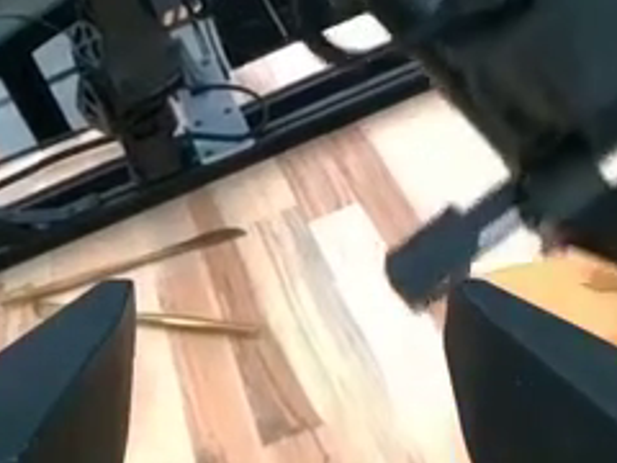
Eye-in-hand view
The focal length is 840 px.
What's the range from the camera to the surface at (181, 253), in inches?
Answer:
27.2 in
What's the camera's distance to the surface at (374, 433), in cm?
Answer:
51.2 cm
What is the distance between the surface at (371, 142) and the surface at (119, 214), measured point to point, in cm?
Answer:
23.4 cm
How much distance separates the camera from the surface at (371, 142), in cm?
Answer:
73.1 cm
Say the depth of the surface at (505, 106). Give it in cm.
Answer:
29.8 cm
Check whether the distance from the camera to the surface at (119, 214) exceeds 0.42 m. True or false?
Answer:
True
